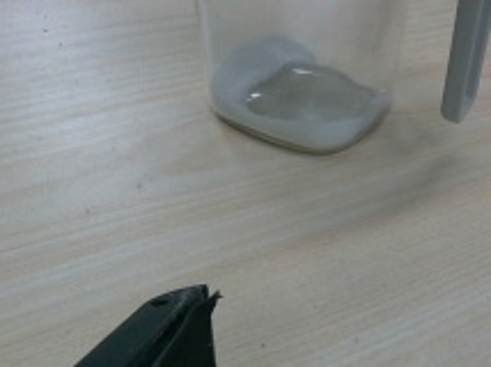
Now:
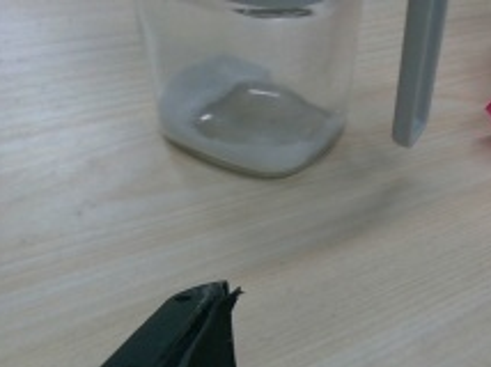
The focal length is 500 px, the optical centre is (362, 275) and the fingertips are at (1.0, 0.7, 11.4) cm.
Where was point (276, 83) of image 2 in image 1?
[323, 63]
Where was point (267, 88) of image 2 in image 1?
[313, 68]
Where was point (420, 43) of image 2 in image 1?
[473, 19]
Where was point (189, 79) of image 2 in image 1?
[240, 59]
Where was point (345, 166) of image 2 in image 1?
[392, 143]
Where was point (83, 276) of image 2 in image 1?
[144, 244]
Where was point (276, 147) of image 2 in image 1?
[324, 124]
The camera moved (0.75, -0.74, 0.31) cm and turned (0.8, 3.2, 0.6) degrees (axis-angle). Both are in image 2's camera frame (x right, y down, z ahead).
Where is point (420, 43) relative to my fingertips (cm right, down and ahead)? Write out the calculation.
Same point in image 1: (473, 19)
Lens distortion: small
Without the rotation = (473, 19) rotated by (-0.8, -3.2, -0.6) degrees = (441, 29)
Shift in x = 441 - 420 = 21 px
Pixels from centre = 441 - 362 = 79 px
Depth = (focal length * move right - pixels from centre * move ahead) / shift = (500 * 0.75 - 79 * 0.31) / 21 = (375 - 24.49) / 21 = 350.51 / 21 = 16.7 cm
Right of the camera = (x - centre x) * depth / focal length = (420 - 362) * 16.7 / 500 = 1.9 cm
Down from the camera = (y - centre y) * depth / focal length = (43 - 275) * 16.7 / 500 = -7.7 cm
Offset = (right, down, depth) - fingertips = (1.9, -7.7, 16.7) - (1.0, 0.7, 11.4) = (0.9, -8.4, 5.3) cm
Is that point where the fingertips would close? no
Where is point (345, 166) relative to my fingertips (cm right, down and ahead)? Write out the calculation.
Same point in image 1: (392, 143)
Lens distortion: small
Without the rotation = (392, 143) rotated by (-0.8, -3.2, -0.6) degrees = (363, 151)
Shift in x = 363 - 345 = 18 px
Pixels from centre = 363 - 362 = 1 px
Depth = (focal length * move right - pixels from centre * move ahead) / shift = (500 * 0.75 - 1 * 0.31) / 18 = (375 - 0.31) / 18 = 374.69 / 18 = 20.8 cm
Right of the camera = (x - centre x) * depth / focal length = (345 - 362) * 20.8 / 500 = -0.7 cm
Down from the camera = (y - centre y) * depth / focal length = (166 - 275) * 20.8 / 500 = -4.5 cm
Offset = (right, down, depth) - fingertips = (-0.7, -4.5, 20.8) - (1.0, 0.7, 11.4) = (-1.7, -5.2, 9.4) cm
Is that point where the fingertips would close? no
